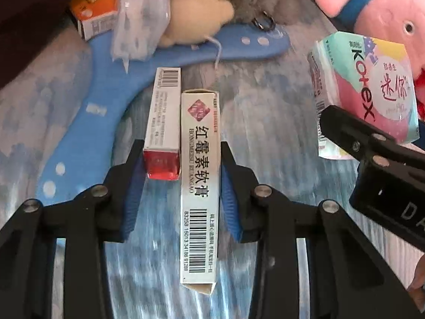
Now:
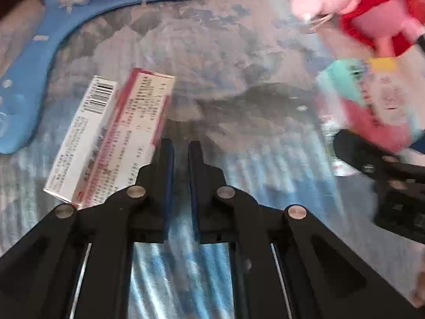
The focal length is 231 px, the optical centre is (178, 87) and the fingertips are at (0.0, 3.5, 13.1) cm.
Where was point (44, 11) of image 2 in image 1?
[91, 58]
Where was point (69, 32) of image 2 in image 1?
[130, 102]
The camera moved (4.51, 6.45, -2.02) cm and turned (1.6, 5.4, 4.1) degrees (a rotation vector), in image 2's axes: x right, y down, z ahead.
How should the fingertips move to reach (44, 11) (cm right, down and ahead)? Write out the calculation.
In image 1: (91, 58)
Lens distortion: too large to triangulate
Depth ~ 19.3 cm
Right of the camera ~ -13.4 cm
Down from the camera ~ -7.5 cm
From the fingertips = (right, down, depth) - fingertips = (-13.4, -7.5, 19.3) - (0.0, 3.5, 13.1) = (-13.4, -11.0, 6.2) cm
If I closed now, would that point be between the fingertips? no
